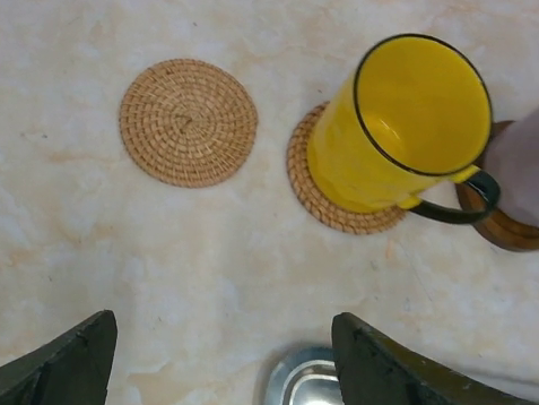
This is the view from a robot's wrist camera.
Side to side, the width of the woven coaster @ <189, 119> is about 10 cm.
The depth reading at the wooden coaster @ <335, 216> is 32 cm.
